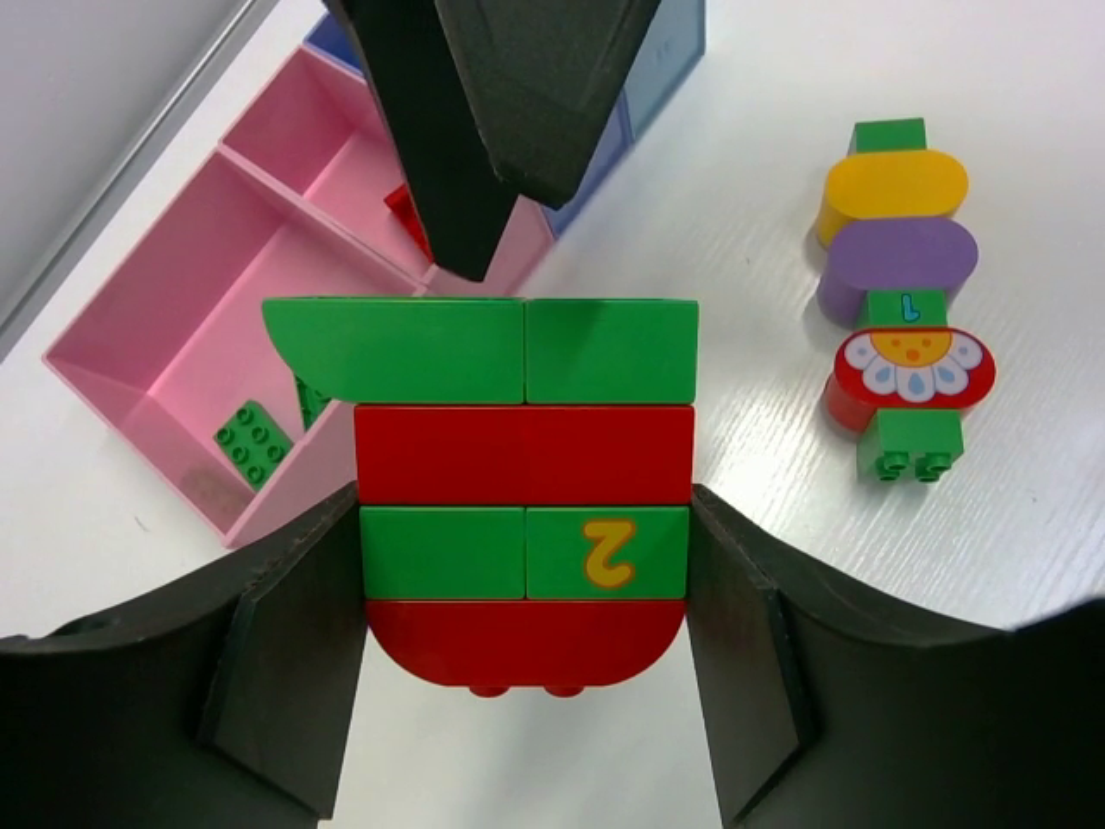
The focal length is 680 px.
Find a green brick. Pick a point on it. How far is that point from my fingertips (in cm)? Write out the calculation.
Where the fingertips would meet: pixel (528, 499), depth ≈ 14.9 cm
Green brick: pixel (606, 553), depth ≈ 13.0 cm
Ahead = object depth − fingertip depth = 13.0 − 14.9 = -1.9 cm
Right of the fingertips ≈ 1.6 cm
Down from the fingertips ≈ 0.8 cm
Distance = √(ahead² + right² + down²) = √((-1.9)² + 1.6² + 0.8²) = 2.6 cm
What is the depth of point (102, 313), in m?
0.368
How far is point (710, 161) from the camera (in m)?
0.381
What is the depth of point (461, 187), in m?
0.172
